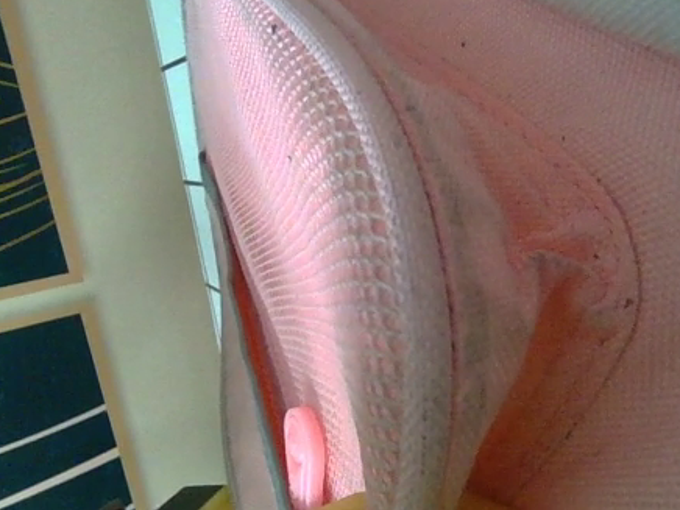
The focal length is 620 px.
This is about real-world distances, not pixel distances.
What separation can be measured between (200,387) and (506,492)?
0.656 metres

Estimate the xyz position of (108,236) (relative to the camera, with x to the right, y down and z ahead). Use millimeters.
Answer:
(-233, -18, 641)

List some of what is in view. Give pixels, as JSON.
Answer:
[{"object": "student bag", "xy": [354, 261]}]

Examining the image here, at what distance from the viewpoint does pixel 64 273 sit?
2.069ft

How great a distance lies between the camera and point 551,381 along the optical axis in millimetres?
83

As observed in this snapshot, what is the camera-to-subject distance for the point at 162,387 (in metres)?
0.687

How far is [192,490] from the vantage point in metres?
0.215

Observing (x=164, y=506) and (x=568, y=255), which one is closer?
(x=568, y=255)

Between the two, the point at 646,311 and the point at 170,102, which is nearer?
the point at 646,311

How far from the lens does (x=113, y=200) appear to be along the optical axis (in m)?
0.638

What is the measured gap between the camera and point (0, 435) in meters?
0.624

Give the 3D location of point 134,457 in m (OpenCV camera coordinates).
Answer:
(-0.228, 0.226, 0.688)

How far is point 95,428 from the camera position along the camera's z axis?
0.664m

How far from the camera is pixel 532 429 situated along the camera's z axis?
3.29 inches

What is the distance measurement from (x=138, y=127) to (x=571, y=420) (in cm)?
61.9

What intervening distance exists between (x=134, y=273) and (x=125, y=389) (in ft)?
0.416

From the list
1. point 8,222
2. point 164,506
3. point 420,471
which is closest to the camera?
point 420,471

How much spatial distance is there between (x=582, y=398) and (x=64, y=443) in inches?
26.71
